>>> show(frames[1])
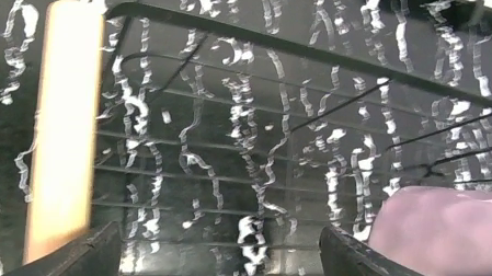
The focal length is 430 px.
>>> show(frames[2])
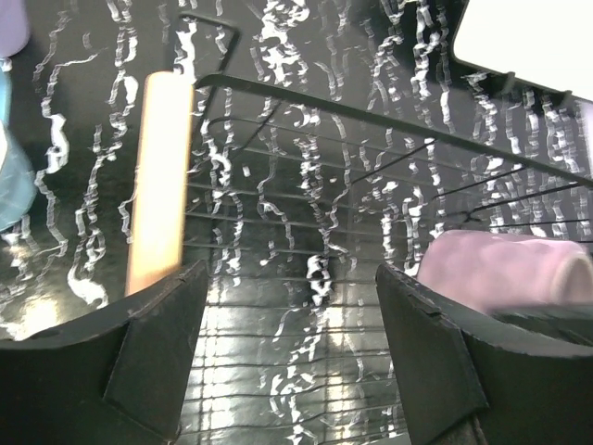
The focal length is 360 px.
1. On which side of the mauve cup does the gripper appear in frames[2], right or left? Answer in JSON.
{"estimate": "left"}
